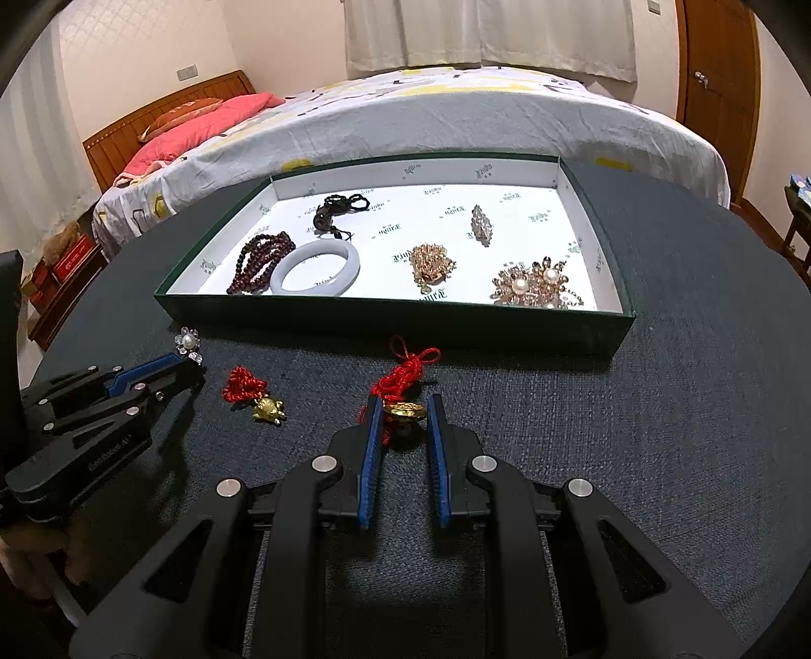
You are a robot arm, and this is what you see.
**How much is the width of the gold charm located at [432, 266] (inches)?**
1.1 inches

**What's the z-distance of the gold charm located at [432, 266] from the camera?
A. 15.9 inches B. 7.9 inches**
B.

